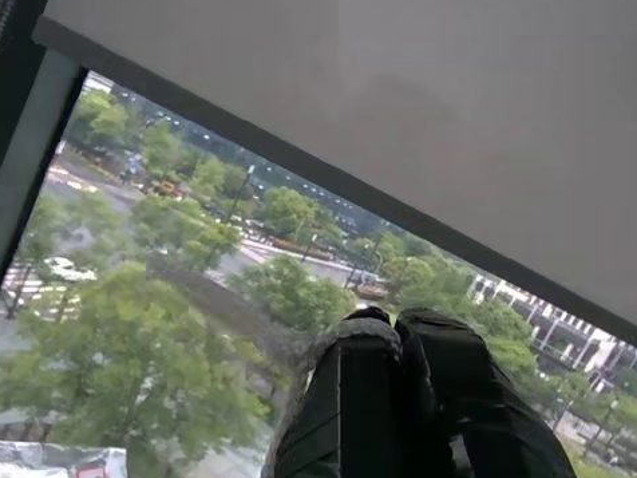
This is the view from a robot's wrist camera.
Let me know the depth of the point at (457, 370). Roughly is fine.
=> 7 cm.
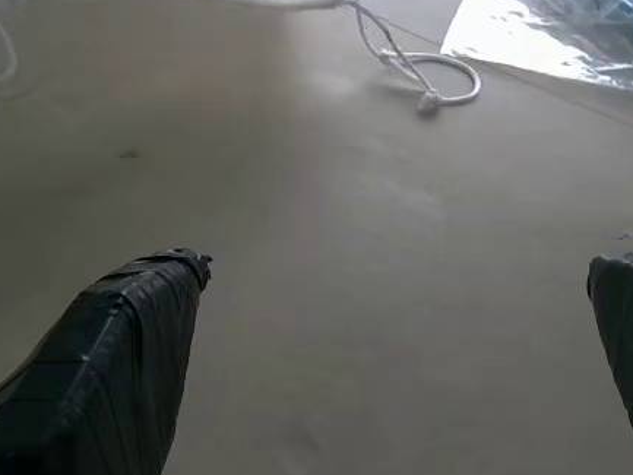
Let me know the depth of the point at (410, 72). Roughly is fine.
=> 33 cm.
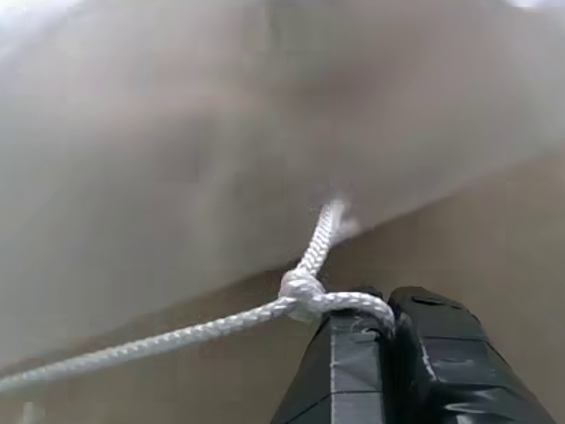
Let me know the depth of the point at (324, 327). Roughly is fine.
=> 8 cm.
